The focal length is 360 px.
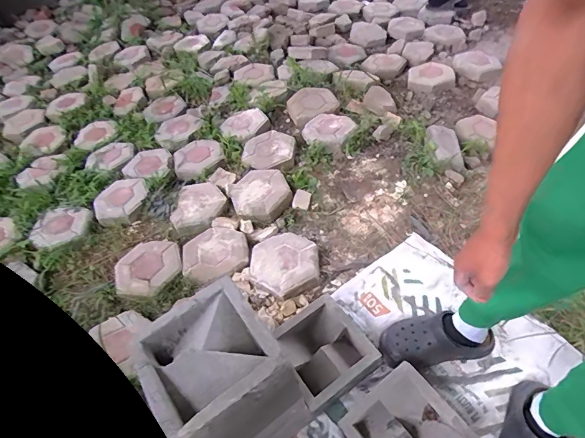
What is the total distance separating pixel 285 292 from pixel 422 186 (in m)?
0.590

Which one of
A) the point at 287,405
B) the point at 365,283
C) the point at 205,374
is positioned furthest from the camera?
the point at 365,283

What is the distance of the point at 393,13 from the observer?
2.098 meters

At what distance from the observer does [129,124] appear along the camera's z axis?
150.9cm

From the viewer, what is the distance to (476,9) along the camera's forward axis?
207.5cm

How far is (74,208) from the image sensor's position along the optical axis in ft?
4.007

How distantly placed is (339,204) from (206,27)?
1.462 m

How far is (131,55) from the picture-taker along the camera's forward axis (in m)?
1.813

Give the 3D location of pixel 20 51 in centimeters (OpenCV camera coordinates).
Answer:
(-128.2, -79.1, 171.3)

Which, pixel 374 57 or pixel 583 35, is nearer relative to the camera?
pixel 583 35

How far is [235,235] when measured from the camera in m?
1.110

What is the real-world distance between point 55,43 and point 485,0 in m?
2.377

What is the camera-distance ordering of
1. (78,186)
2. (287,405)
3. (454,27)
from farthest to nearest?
(454,27)
(78,186)
(287,405)

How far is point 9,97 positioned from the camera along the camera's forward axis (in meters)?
1.601

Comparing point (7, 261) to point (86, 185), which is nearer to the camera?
point (7, 261)

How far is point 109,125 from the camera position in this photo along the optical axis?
1.508 metres

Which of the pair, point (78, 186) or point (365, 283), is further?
point (78, 186)

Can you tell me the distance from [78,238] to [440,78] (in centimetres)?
160.2

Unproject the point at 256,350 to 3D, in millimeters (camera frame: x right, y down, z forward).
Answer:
(-58, 213, 587)

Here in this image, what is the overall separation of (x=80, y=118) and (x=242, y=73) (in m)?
0.727

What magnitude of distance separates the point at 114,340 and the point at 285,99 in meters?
1.087

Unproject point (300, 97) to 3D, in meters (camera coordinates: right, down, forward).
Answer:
(0.034, -0.502, 1.506)

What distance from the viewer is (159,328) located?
23.26 inches
